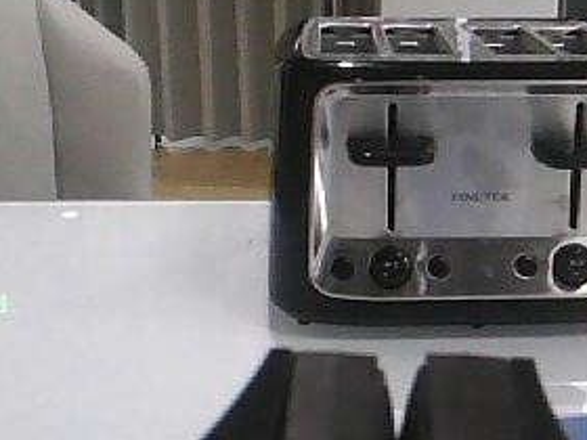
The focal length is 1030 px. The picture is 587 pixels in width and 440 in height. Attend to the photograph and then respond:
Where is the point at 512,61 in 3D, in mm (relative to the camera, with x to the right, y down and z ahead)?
(132, -96, 610)

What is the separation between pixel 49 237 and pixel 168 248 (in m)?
0.100

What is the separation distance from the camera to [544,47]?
2.230 feet

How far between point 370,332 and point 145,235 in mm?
263

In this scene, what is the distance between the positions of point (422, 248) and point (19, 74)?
1.121 meters

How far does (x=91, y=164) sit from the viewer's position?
1.645 meters

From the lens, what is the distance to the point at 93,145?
163.3 cm

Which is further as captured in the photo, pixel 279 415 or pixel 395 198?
pixel 395 198

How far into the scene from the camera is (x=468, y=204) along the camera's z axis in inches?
24.65

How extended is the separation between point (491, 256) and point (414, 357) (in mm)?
79

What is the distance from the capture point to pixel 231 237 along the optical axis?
0.839 meters

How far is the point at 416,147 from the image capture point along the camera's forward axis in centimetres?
61.1

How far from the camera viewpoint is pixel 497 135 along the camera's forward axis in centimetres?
61.3

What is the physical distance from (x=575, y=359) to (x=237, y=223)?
35.0 centimetres

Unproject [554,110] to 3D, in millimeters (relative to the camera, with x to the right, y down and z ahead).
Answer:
(157, -67, 608)

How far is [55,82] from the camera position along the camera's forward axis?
5.334ft

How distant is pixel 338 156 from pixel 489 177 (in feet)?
0.307

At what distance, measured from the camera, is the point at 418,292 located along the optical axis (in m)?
0.632

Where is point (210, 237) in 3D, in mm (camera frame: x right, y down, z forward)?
(-66, 14, 840)
